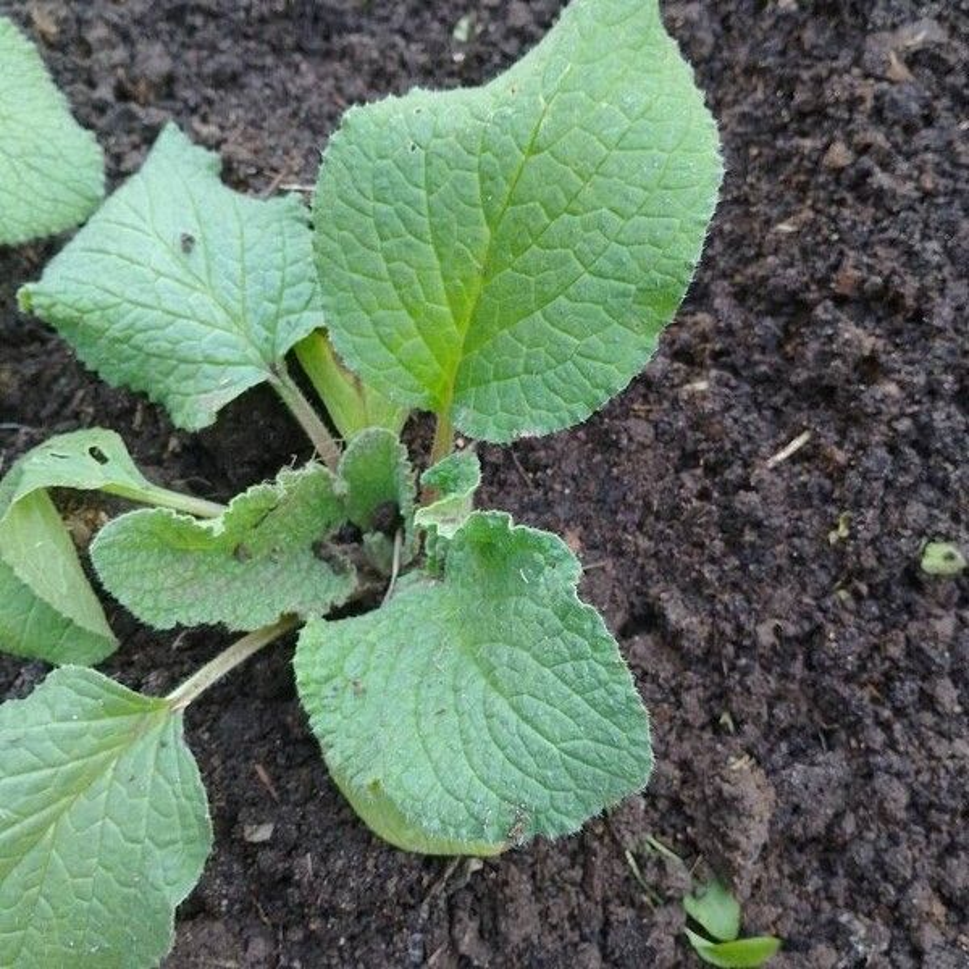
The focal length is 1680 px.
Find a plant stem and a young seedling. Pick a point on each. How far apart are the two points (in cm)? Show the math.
Plant stem: at (228, 662), depth ≈ 39.2 cm
Young seedling: at (724, 931), depth ≈ 37.6 cm
Difference across the image ≈ 12.8 cm
Depth difference = 39.2 − 37.6 = 1.6 cm
Straight-line distance = √(difference across the image² + depth difference²) = √(12.8² + 1.6²) = 12.9 cm
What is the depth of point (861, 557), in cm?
39.9
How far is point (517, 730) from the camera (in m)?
0.335
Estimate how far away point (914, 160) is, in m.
0.428
